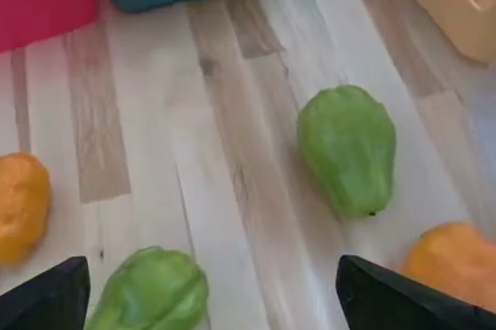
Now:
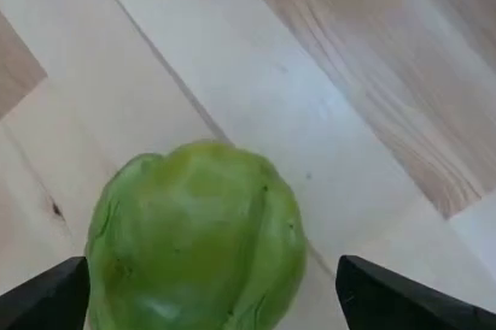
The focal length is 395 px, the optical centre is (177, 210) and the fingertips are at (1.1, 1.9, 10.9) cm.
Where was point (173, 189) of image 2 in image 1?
[162, 264]
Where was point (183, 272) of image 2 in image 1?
[150, 296]
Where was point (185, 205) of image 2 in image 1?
[163, 272]
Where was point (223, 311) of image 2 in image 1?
[158, 317]
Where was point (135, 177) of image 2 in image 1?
[148, 254]
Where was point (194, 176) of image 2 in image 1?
[172, 263]
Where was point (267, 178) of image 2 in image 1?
[198, 278]
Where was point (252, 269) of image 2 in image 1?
[176, 307]
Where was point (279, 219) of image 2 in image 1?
[196, 295]
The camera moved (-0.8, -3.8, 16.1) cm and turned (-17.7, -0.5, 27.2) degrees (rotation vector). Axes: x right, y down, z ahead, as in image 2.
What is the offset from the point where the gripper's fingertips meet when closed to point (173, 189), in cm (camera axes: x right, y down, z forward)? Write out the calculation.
Same point in image 1: (162, 264)
Lens distortion: small
Corrected for the turn = (162, 264) rotated by (17.7, 0.5, -27.2) degrees = (163, 146)
Parallax in y = 146 - 189 = -43 px
Pixels from centre = 146 - 210 = -64 px
Depth = (focal length * move down - pixels from centre * move ahead) / parallax = (395 * (-3.8) - (-64) * 16.1) / (-43) = (-1501 - (-1030.4)) / (-43) = -470.6 / (-43) = 10.9 cm
Right of the camera = (x - centre x) * depth / focal length = (173 - 177) * 10.9 / 395 = -0.1 cm
Down from the camera = (y - centre y) * depth / focal length = (189 - 210) * 10.9 / 395 = -0.6 cm
From the fingertips = (right, down, depth) - fingertips = (-0.1, -0.6, 10.9) - (1.1, 1.9, 10.9) = (-1.2, -2.5, 0.0) cm
Between the fingers? no
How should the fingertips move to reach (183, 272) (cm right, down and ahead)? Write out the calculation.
Same point in image 1: (150, 296)
Lens distortion: small
Corrected for the turn = (150, 296) rotated by (17.7, 0.5, -27.2) degrees = (167, 179)
Parallax in y = 179 - 272 = -93 px
Pixels from centre = 179 - 210 = -31 px
Depth = (focal length * move down - pixels from centre * move ahead) / parallax = (395 * (-3.8) - (-31) * 16.1) / (-93) = (-1501 - (-499.1)) / (-93) = -1001.9 / (-93) = 10.8 cm
Right of the camera = (x - centre x) * depth / focal length = (183 - 177) * 10.8 / 395 = 0.2 cm
Down from the camera = (y - centre y) * depth / focal length = (272 - 210) * 10.8 / 395 = 1.7 cm
From the fingertips = (right, down, depth) - fingertips = (0.2, 1.7, 10.8) - (1.1, 1.9, 10.9) = (-0.9, -0.2, -0.1) cm
Between the fingers? yes
